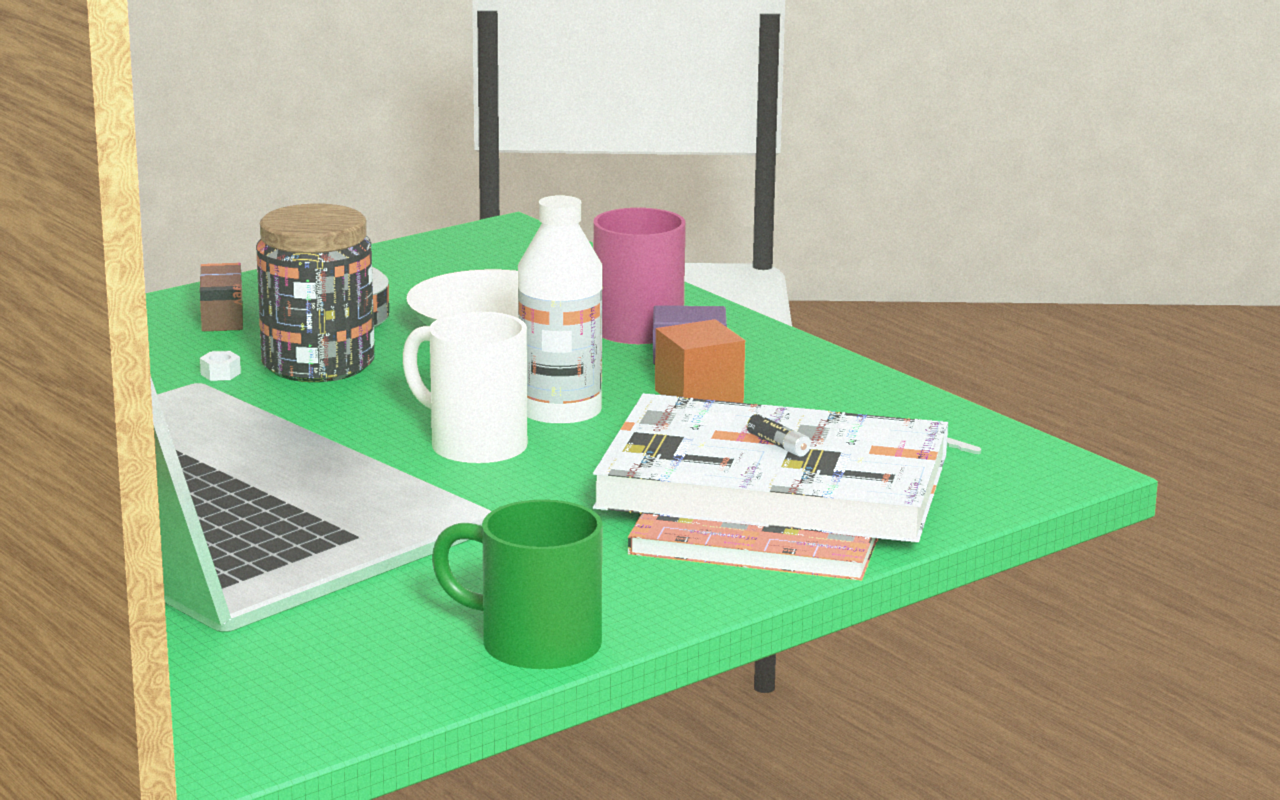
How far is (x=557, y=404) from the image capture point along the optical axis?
6.253 ft

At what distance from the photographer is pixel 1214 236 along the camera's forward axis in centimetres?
490.2

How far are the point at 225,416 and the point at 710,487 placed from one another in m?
0.382

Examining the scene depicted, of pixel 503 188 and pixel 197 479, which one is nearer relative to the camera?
pixel 197 479

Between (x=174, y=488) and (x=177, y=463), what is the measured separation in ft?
0.051

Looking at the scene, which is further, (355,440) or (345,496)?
(355,440)

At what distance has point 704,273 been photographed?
3.671 meters

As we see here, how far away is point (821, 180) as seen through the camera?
4865 millimetres

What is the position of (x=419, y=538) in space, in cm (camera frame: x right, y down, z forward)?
(-14.1, 8.9, 169.6)

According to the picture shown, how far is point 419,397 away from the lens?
6.202 feet

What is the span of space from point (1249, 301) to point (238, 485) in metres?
3.485

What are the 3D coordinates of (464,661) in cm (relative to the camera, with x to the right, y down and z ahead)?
(-10.3, 15.4, 156.4)

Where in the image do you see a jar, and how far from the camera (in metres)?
(315,292), 1.949 metres

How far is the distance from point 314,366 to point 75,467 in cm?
64.2

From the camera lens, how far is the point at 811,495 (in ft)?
5.581

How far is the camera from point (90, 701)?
4.541 ft

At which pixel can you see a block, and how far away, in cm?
(700, 362), 192.4 cm

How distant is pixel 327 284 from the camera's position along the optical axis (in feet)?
6.394

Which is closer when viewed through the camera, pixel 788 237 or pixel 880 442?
pixel 880 442
